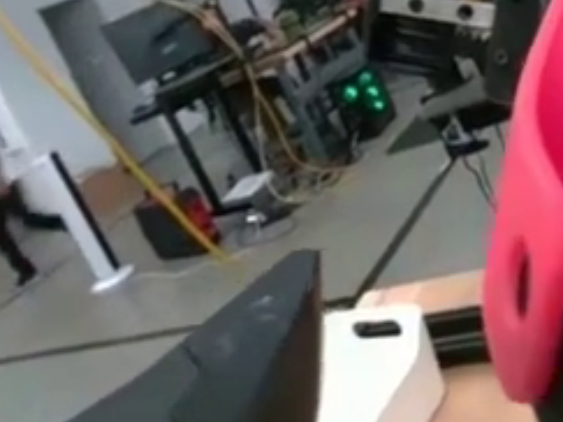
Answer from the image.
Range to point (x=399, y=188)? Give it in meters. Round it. approx. 3.85 m
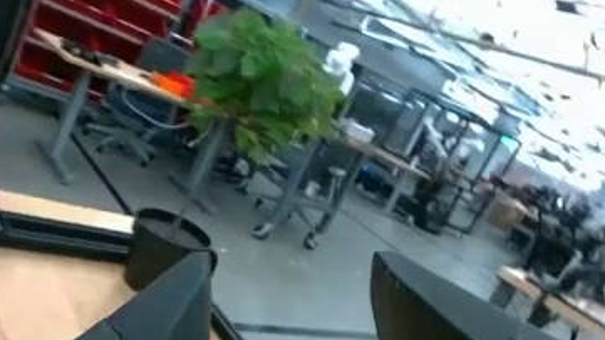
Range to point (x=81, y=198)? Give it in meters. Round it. approx. 3.05 m
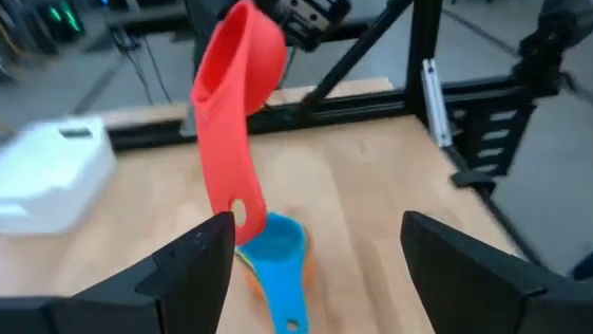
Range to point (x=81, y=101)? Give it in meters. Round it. approx. 2.72 m
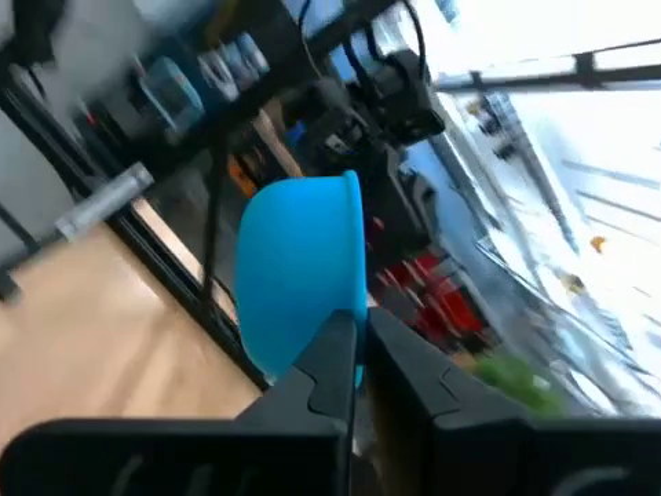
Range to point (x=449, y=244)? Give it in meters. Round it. approx. 5.35 m
